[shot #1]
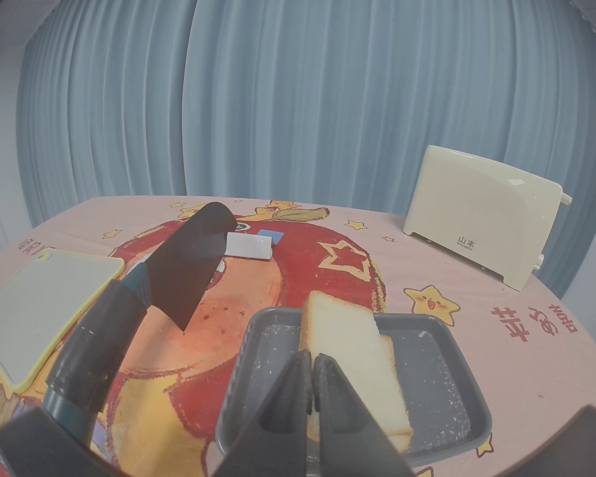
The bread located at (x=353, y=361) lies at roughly eighty-six millimetres from the camera.
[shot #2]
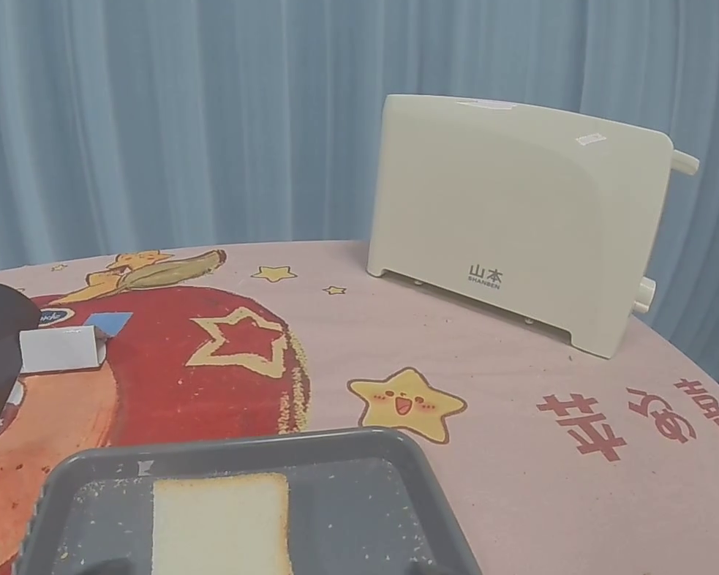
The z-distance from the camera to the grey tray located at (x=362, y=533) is one hundred nineteen millimetres.
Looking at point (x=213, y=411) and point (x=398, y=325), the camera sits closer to point (x=213, y=411).
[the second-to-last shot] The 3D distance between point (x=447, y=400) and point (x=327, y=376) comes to ninety-five millimetres.
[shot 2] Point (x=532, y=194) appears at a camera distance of two hundred sixty-seven millimetres.
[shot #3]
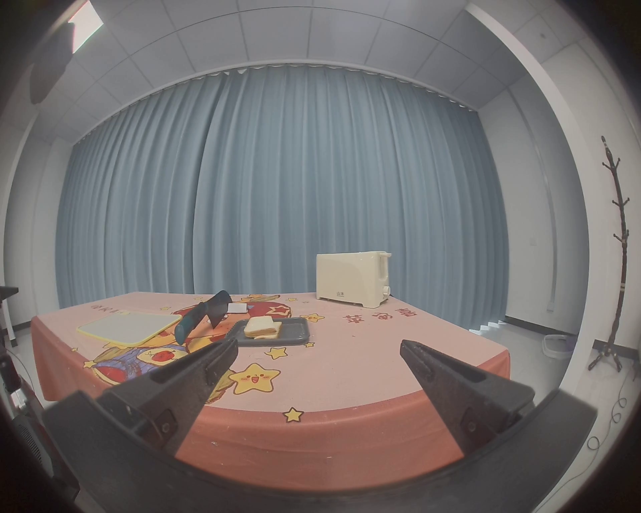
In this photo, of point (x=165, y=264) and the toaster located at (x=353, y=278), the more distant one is point (x=165, y=264).
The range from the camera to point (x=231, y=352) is eighty-three millimetres.
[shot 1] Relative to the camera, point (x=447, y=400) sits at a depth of eighty-one millimetres.
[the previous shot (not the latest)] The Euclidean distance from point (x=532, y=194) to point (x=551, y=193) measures thirteen millimetres.
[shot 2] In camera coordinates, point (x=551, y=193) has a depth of two hundred sixty millimetres.
